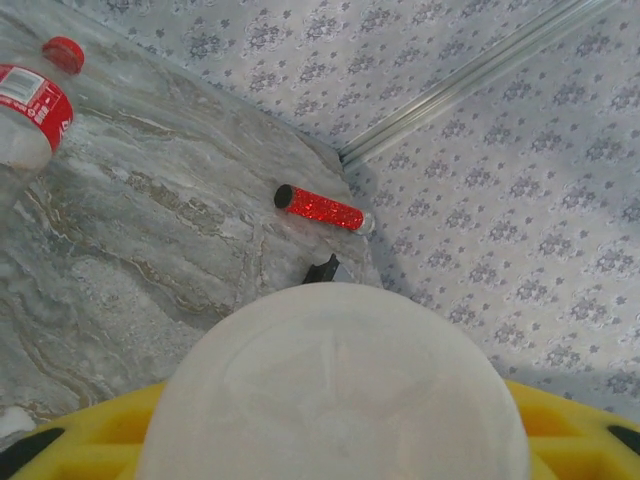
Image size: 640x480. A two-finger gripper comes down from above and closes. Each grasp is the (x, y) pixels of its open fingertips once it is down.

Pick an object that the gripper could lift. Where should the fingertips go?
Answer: [[32, 33], [85, 101]]

